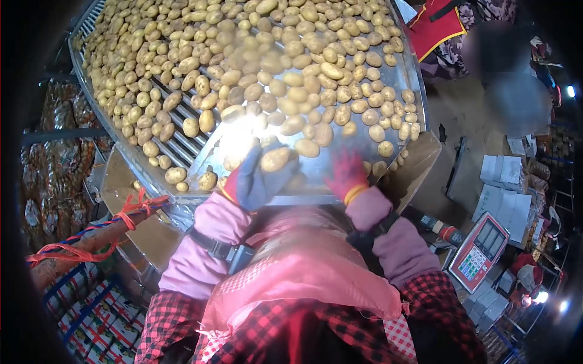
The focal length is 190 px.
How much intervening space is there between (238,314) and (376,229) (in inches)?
11.77

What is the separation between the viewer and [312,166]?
49.2cm

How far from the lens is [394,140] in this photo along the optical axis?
496mm

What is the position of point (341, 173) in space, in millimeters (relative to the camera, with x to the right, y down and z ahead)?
(90, -32, 424)

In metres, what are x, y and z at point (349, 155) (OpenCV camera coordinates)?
(0.112, -0.075, 0.429)

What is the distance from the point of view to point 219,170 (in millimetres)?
458

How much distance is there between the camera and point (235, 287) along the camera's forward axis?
0.215m

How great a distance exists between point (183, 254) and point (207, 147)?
0.282 m

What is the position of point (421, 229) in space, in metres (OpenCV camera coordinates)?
(1.010, 0.356, 1.323)

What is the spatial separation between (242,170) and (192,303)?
0.244 metres

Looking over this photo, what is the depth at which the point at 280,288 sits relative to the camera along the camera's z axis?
0.514ft

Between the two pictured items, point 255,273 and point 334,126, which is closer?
point 255,273

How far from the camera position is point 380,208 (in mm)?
348

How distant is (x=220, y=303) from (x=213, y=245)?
12.7 centimetres

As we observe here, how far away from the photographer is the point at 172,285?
0.711ft

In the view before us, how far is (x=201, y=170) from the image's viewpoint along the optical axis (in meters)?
0.450

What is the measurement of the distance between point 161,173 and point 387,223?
23.01 inches

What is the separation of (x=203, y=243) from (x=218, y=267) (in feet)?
0.167

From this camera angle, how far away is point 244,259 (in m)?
0.322
